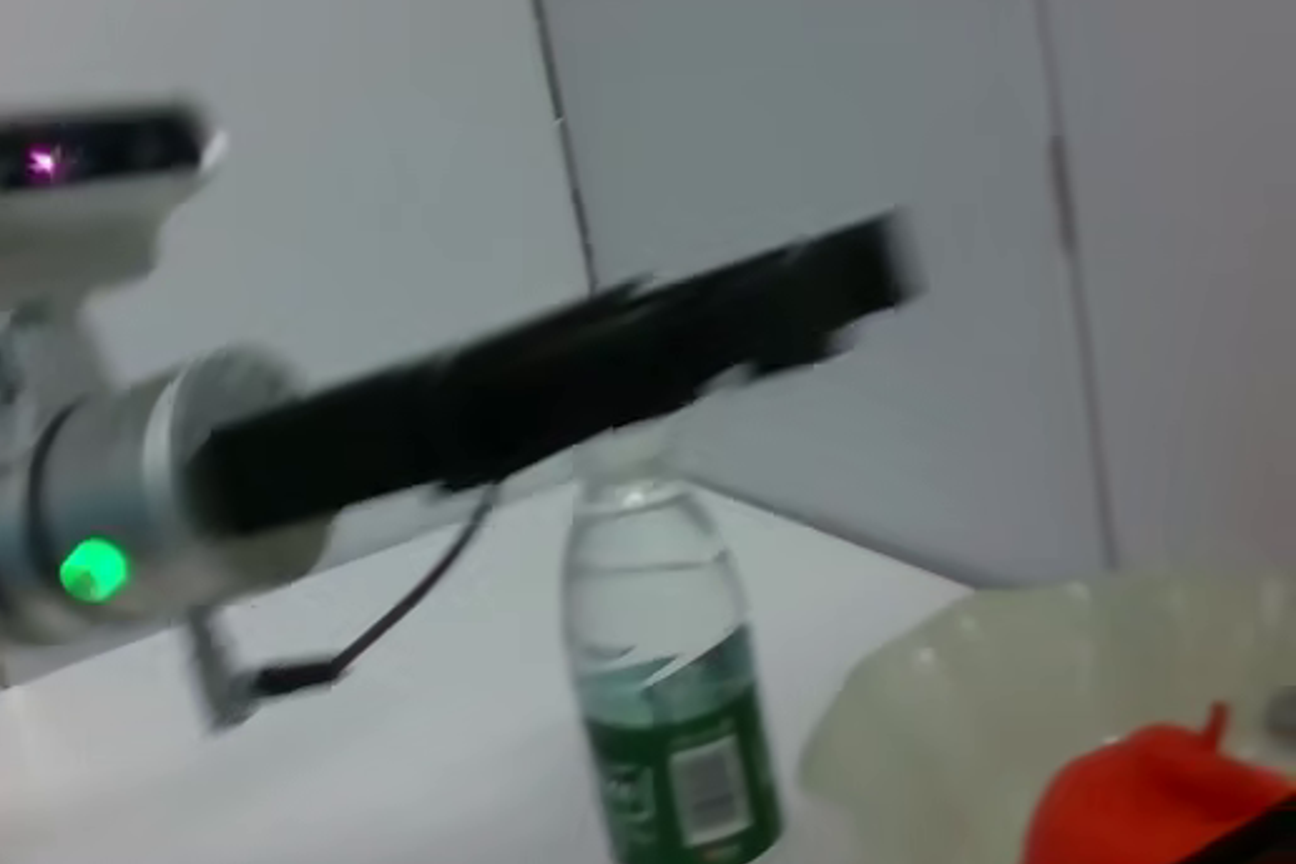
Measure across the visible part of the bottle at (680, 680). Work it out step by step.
True span ≈ 5.6 cm
Edge pixels: (578, 698), (754, 668)
Span in pixels = √((754 - 578)² + (698 - 668)²) = 179 px
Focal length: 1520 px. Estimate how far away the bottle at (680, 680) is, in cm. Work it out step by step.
Depth = focal length × true span / span in pixels = 1520 × 5.6 / 179 = 47.6 cm
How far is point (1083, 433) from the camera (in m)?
0.622
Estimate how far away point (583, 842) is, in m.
0.565
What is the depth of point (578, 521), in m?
0.482
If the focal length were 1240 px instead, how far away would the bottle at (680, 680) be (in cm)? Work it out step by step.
Depth = focal length × true span / span in pixels = 1240 × 5.6 / 179 = 38.8 cm
